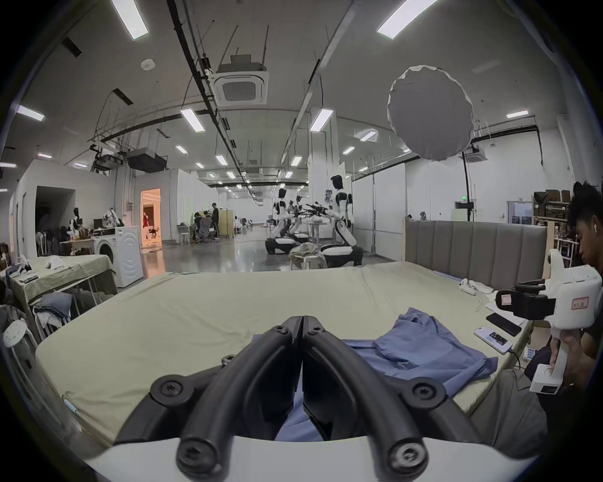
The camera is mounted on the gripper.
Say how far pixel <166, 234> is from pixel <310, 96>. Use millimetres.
About 7110 mm.
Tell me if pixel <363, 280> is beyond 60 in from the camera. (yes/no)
No.
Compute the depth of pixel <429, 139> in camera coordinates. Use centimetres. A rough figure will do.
About 108 cm.
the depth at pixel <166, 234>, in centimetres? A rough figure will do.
About 590 cm.
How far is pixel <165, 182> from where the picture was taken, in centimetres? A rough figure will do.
About 564 cm.
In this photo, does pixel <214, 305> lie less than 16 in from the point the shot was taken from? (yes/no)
No.
